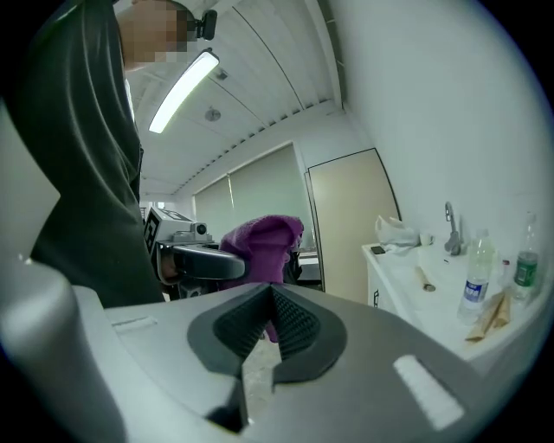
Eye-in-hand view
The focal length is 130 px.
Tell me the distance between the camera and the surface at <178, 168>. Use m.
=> About 2.76 m.
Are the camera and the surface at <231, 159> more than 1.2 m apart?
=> Yep.
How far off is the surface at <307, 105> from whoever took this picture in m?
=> About 1.89 m.
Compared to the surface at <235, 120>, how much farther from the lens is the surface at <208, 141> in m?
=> About 0.30 m.
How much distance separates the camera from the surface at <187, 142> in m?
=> About 2.11 m.
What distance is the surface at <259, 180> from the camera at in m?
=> About 2.53 m.
